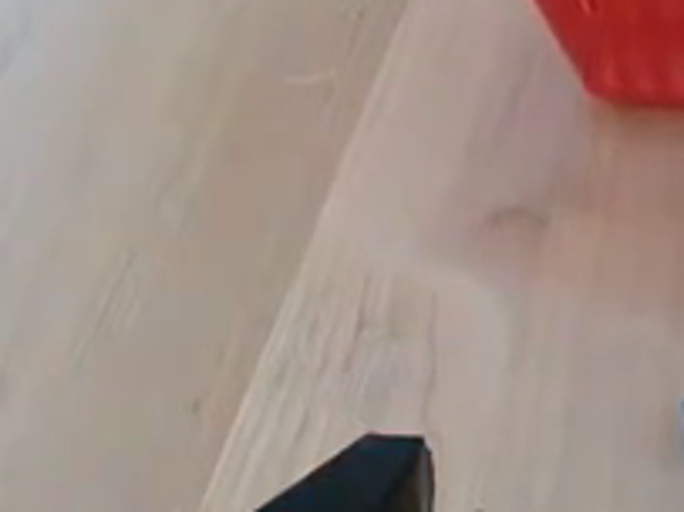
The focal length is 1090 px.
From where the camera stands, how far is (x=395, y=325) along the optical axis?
206mm

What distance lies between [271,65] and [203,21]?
0.03 meters

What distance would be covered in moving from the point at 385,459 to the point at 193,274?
0.14 m

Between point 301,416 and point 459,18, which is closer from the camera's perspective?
point 301,416

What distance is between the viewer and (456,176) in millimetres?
220

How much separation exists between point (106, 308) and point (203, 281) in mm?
20

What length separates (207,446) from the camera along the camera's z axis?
0.20 m

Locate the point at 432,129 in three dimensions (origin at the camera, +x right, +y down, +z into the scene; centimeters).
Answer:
(2.0, -2.6, 22.8)

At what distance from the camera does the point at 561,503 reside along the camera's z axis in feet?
0.58

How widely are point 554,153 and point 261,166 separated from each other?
0.205ft

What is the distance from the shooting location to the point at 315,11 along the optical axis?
0.844 feet

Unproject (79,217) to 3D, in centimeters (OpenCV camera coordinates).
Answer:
(-5.4, -0.8, 24.4)

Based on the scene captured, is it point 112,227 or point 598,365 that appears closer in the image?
point 598,365

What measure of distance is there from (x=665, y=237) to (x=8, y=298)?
134mm

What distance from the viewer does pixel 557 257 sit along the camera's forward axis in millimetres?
202

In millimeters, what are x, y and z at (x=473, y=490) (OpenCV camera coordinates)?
(23, 40, 184)

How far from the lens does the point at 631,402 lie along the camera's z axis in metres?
0.18

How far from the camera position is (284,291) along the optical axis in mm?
217

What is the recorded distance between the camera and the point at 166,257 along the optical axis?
0.23 metres
